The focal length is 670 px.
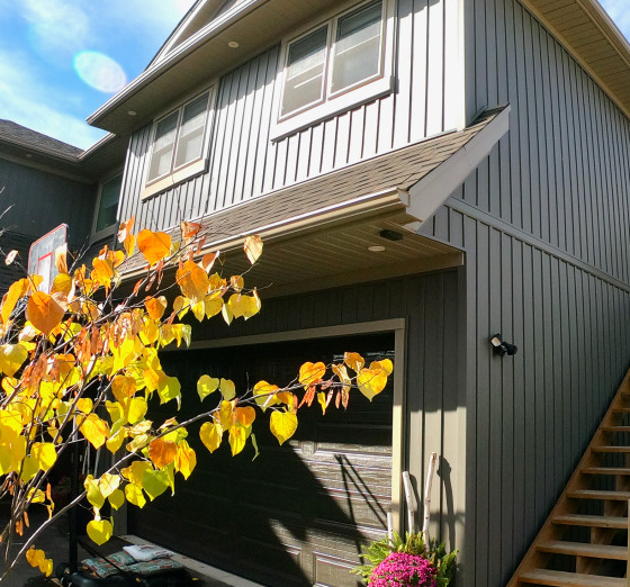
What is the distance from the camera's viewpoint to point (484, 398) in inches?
203

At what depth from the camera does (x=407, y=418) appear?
5343 millimetres

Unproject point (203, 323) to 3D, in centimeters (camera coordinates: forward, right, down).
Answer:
(813, -129, 34)

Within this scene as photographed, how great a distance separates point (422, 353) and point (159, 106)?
6.40 m

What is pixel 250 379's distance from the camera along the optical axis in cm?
739

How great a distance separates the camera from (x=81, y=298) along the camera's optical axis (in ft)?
8.61

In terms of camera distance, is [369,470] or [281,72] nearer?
[369,470]

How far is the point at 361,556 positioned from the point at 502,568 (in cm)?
117

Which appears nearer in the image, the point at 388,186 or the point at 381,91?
the point at 388,186

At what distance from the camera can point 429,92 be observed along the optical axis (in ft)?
19.2

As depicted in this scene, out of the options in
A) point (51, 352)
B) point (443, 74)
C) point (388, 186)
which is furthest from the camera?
point (443, 74)

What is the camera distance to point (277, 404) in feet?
9.09

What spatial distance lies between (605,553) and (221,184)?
18.5ft

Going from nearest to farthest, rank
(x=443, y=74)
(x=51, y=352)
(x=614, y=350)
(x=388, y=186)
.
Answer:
(x=51, y=352) < (x=388, y=186) < (x=443, y=74) < (x=614, y=350)

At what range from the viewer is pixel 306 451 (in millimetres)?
6548

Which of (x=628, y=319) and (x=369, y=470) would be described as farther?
(x=628, y=319)

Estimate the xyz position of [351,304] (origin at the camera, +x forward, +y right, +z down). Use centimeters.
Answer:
(603, 34, 9)

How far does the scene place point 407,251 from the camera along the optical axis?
5.19 metres

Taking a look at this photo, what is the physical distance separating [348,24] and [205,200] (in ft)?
9.12

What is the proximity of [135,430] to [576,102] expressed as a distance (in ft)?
22.7

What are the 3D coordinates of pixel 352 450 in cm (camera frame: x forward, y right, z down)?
(603, 35, 139)

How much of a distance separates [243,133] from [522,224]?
3.59 m

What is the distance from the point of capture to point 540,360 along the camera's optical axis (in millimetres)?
6016
